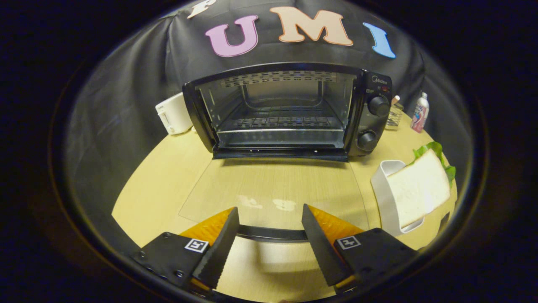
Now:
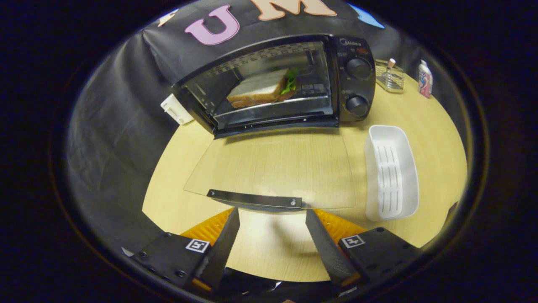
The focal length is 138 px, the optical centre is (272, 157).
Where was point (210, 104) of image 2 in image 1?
[216, 118]
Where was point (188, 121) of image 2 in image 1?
[179, 133]
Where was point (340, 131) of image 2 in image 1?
[346, 165]
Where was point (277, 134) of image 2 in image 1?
[282, 163]
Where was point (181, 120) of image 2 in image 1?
[172, 129]
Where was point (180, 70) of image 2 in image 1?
[184, 76]
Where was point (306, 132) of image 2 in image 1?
[311, 164]
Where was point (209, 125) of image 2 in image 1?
[210, 140]
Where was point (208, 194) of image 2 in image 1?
hidden
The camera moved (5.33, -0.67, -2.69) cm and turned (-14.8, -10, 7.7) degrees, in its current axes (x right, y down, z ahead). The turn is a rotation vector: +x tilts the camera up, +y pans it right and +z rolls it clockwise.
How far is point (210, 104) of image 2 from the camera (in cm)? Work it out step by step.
Match in image 1: (216, 118)
Lens distortion: too large to triangulate
Depth by eye ≈ 27.1 cm
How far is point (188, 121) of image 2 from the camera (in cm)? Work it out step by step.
Match in image 1: (179, 133)
Lens distortion: too large to triangulate
Depth by eye ≈ 51.5 cm
